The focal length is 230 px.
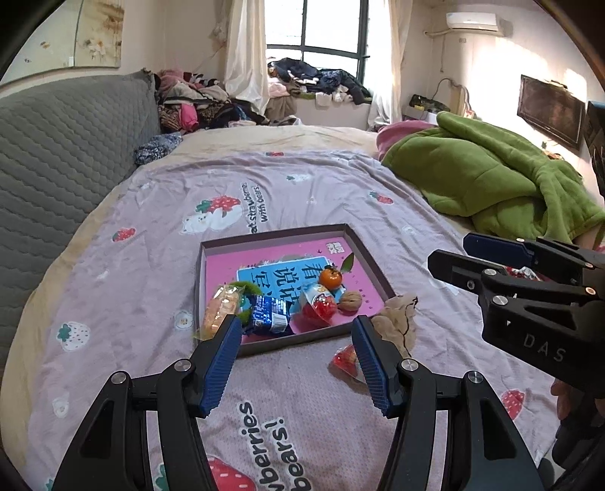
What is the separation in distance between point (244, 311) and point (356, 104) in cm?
291.2

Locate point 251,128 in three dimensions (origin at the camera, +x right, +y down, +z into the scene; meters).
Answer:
(-0.313, -0.855, 1.336)

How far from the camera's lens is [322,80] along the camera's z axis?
2.198 m

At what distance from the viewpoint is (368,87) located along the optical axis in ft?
8.238

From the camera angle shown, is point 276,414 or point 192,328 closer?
point 276,414

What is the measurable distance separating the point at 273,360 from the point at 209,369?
0.234m

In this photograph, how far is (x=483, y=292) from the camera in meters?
0.083

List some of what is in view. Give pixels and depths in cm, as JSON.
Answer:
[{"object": "red egg-shaped sweet", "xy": [317, 303], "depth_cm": 30.5}, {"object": "blue wafer wrapper", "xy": [268, 313], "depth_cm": 30.6}, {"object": "biscuit packet", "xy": [219, 308], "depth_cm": 29.6}, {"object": "walnut", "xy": [349, 301], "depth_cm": 34.0}, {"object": "shallow pink tray", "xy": [372, 260], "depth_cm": 40.6}, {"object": "strawberry-print bedspread", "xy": [151, 264], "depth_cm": 39.9}]

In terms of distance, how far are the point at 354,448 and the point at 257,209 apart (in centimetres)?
52.0

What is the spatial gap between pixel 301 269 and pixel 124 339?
1.076 ft

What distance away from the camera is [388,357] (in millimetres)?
81

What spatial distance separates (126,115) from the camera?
0.794 meters

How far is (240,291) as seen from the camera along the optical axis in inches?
13.12

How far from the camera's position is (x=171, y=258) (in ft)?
1.363

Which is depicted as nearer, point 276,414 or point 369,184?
point 276,414

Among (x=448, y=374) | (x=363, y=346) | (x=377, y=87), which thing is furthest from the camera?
(x=377, y=87)

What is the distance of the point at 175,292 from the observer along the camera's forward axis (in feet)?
1.167

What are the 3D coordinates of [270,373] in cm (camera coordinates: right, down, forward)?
(-3.6, 14.7, 27.5)
